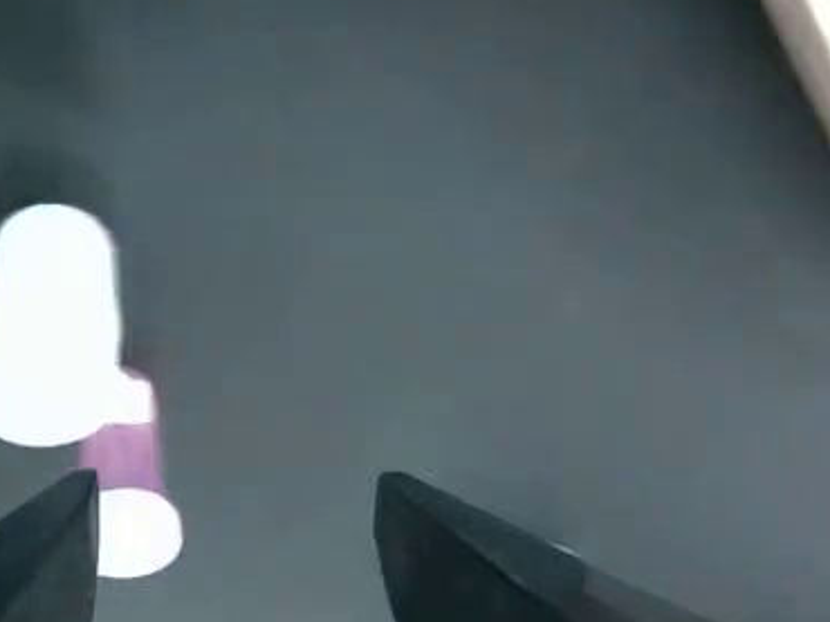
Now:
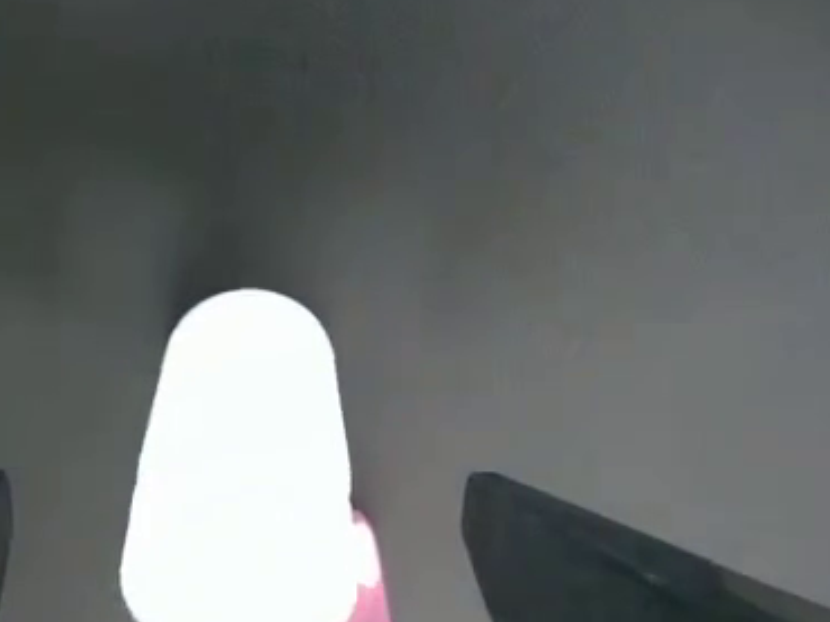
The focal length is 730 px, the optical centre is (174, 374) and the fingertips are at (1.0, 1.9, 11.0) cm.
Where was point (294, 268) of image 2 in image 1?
[82, 186]
